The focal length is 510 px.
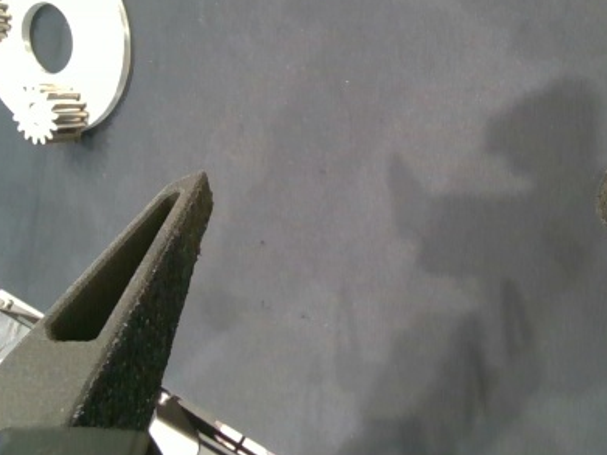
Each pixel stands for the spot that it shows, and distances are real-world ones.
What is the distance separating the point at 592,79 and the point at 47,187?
405mm

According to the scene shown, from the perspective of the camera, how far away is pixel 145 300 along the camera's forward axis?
9.2 centimetres

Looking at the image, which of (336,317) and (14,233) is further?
(14,233)

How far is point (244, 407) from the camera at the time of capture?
399 mm

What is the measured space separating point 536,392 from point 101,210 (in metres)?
0.34

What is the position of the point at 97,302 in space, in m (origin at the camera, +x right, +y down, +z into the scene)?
(-0.035, 0.013, 0.091)

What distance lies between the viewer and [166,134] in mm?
370

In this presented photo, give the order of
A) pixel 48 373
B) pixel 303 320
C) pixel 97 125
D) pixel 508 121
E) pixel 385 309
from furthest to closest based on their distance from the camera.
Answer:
pixel 97 125 → pixel 303 320 → pixel 385 309 → pixel 508 121 → pixel 48 373

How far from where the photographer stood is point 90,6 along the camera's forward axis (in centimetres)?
36.0

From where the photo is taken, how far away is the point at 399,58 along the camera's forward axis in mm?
288

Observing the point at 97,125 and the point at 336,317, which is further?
the point at 97,125

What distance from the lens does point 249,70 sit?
0.33 m

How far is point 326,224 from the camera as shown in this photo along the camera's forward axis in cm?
33.3

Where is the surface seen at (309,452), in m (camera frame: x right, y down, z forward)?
(0.006, 0.168, 0.382)

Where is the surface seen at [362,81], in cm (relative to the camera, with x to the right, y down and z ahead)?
(3.6, -8.8, 30.1)

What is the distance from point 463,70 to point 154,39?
0.21m

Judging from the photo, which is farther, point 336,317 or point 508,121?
point 336,317

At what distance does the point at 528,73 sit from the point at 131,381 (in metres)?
0.25

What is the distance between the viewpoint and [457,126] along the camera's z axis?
283 millimetres

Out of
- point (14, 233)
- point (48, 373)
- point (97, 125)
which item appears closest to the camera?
point (48, 373)

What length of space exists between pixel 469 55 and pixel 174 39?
0.20 m

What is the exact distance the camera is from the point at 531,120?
0.870ft
